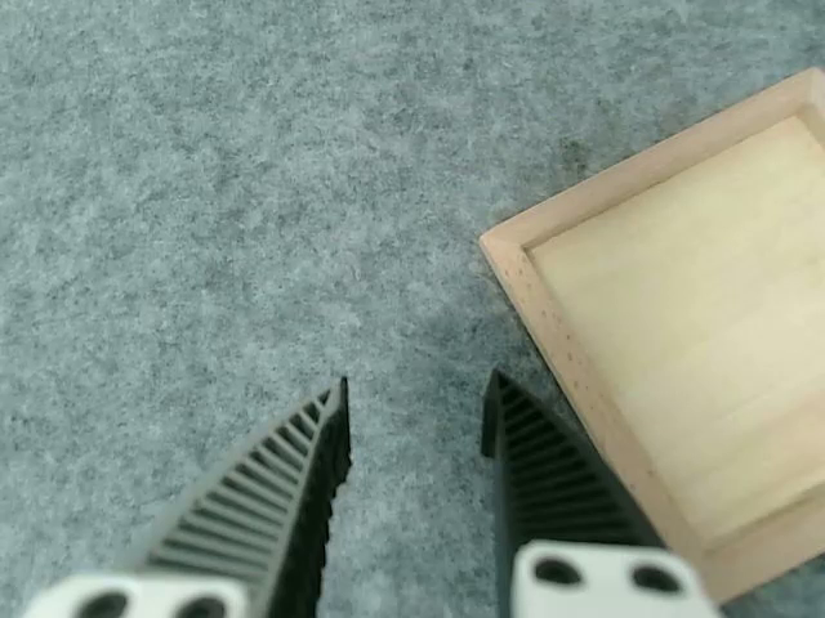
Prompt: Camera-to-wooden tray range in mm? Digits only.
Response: 177

